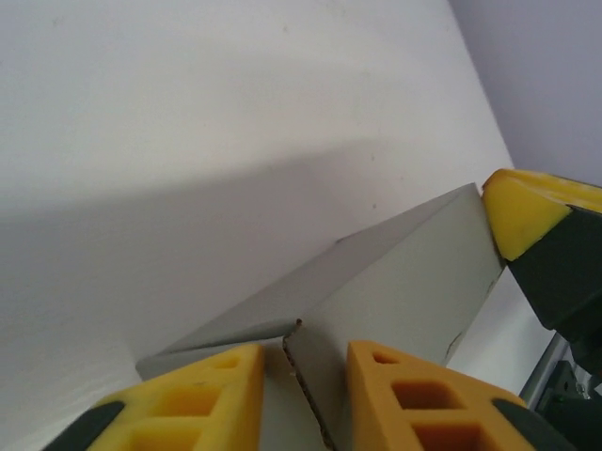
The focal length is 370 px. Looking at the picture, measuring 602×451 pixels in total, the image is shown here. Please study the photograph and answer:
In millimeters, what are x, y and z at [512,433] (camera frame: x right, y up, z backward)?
(32, -31, -54)

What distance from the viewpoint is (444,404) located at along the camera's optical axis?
6.8cm

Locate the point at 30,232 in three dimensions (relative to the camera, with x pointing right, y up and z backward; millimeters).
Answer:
(-104, -3, -142)

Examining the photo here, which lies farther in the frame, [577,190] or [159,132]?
[159,132]

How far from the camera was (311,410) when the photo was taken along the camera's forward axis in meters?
0.09

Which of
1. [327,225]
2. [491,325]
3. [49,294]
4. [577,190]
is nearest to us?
[49,294]

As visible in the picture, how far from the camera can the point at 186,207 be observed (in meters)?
0.19

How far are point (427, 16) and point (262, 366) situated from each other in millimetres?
572

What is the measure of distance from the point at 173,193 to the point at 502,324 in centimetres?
37.4

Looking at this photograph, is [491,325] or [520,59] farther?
[520,59]

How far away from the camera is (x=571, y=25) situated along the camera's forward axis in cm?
54.2

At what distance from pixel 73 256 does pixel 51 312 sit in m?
0.02

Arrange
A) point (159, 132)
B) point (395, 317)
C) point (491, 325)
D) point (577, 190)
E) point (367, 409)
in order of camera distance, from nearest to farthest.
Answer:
1. point (367, 409)
2. point (395, 317)
3. point (577, 190)
4. point (159, 132)
5. point (491, 325)

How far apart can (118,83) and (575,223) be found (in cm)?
21.3

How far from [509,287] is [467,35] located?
455mm

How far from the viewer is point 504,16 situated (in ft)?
1.95

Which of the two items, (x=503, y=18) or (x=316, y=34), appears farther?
(x=503, y=18)

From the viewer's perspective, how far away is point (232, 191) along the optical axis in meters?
0.21

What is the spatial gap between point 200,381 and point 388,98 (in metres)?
0.36

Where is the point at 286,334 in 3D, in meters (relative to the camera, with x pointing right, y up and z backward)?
(-0.003, -0.027, -0.092)

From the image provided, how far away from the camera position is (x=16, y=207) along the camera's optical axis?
0.14 metres

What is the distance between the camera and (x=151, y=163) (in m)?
0.18

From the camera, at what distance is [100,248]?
0.16 meters
